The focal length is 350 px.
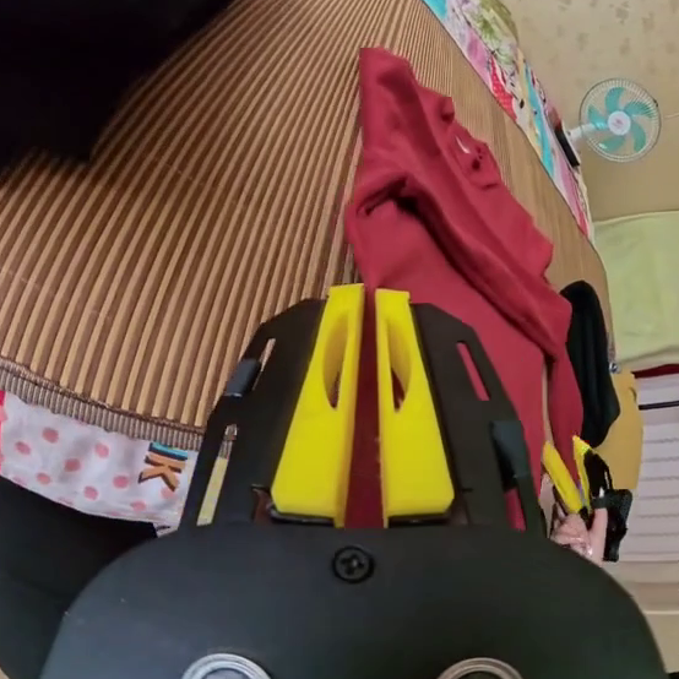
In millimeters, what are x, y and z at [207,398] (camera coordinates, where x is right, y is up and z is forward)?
(-77, -36, 195)

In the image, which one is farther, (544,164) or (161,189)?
(544,164)

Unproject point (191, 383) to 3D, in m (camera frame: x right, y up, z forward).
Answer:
(-0.085, -0.026, 0.191)

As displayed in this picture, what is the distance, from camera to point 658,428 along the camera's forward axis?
1743 millimetres

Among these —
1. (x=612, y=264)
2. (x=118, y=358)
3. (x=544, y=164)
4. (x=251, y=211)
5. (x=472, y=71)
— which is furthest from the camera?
(x=612, y=264)

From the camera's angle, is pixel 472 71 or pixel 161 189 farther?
pixel 472 71

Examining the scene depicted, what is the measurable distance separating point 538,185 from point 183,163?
35.42 inches

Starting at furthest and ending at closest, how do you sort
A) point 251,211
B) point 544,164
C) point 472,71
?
point 544,164, point 472,71, point 251,211

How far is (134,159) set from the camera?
17.5 centimetres

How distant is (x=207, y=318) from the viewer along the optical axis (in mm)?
203

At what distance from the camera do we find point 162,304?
18.6cm

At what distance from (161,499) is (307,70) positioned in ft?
1.227

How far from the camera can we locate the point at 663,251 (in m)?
1.558

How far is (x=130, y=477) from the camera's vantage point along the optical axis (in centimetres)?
17.4

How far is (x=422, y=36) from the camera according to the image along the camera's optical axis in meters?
0.458

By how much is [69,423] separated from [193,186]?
0.159 metres

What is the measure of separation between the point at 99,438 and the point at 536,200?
3.025 ft

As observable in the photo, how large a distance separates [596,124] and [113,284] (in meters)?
1.781

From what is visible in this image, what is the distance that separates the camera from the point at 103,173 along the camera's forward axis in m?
0.163

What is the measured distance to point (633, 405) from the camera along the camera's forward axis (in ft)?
2.470

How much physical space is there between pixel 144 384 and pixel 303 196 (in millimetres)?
180

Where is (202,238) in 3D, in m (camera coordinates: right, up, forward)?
(-0.087, 0.061, 0.203)

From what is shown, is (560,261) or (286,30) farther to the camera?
(560,261)
